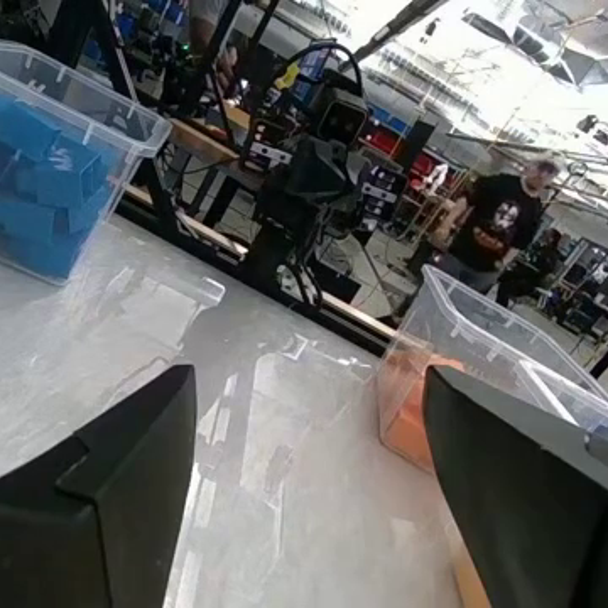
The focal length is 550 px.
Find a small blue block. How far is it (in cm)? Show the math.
Location: (48, 260)
Endpoints: (15, 260), (79, 255)
Apparent size = sqrt((79 - 15)**2 + (260 - 255)**2) = 64 px
True size ~ 5.3 cm
Distance from the camera = focal length * true size / apparent size = 550 * 5.3 / 64 = 45.5 cm
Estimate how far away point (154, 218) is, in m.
0.711
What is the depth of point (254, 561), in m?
0.312
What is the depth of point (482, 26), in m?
4.594
